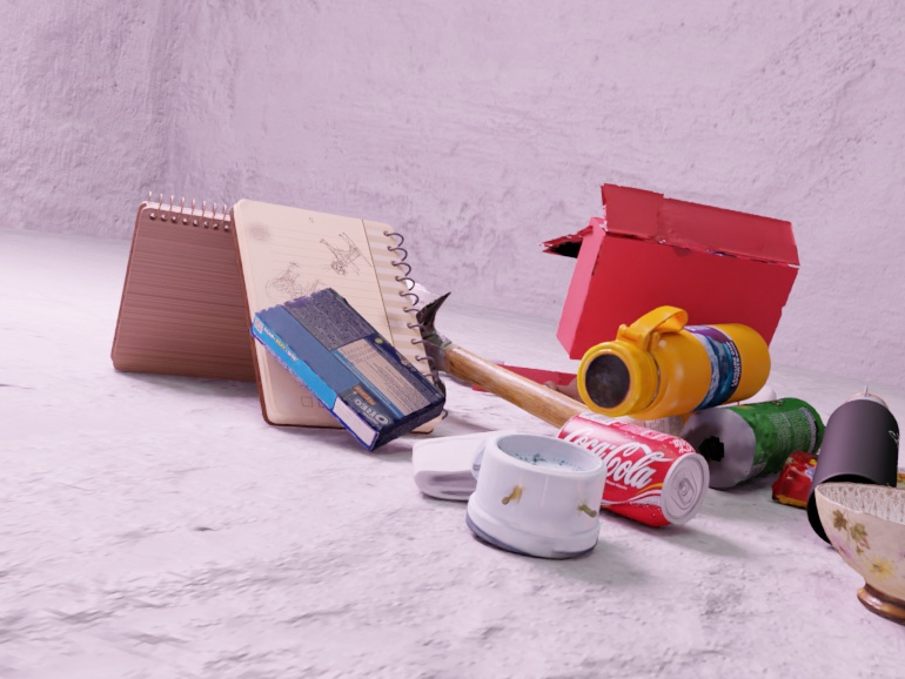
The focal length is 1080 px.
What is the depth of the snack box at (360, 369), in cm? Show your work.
Edge pixels: (281, 303), (414, 430)
Actual size across the line of sight ~ 14.8 cm
Apparent size = sqrt((414 - 281)**2 + (430 - 303)**2) = 184 px
Depth = focal length * actual size / apparent size = 1080 * 14.8 / 184 = 86.9 cm
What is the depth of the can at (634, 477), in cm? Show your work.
Edge pixels: (557, 437), (708, 485)
Actual size across the line of sight ~ 11.2 cm
Apparent size = sqrt((708 - 557)**2 + (485 - 437)**2) = 158 px
Depth = focal length * actual size / apparent size = 1080 * 11.2 / 158 = 76.6 cm
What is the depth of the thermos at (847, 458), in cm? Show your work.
Edge pixels: (866, 392), (829, 543)
Actual size across the line of sight ~ 12.6 cm
Apparent size = sqrt((866 - 829)**2 + (543 - 392)**2) = 155 px
Depth = focal length * actual size / apparent size = 1080 * 12.6 / 155 = 87.8 cm
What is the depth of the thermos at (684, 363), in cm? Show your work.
Edge pixels: (575, 378), (768, 346)
Actual size across the line of sight ~ 16.9 cm
Apparent size = sqrt((768 - 575)**2 + (378 - 346)**2) = 196 px
Depth = focal length * actual size / apparent size = 1080 * 16.9 / 196 = 93.1 cm
